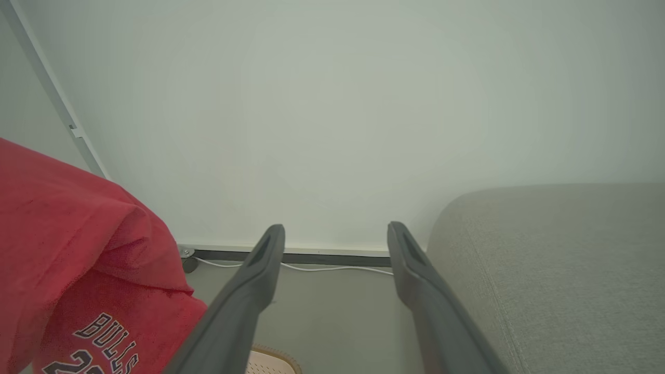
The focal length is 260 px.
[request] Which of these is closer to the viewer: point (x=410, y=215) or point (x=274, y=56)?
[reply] point (x=274, y=56)
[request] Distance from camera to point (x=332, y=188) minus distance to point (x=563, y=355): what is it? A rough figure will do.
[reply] 49 centimeters
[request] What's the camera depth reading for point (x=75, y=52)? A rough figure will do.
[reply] 61 centimeters
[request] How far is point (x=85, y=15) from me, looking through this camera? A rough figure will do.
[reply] 56 centimeters
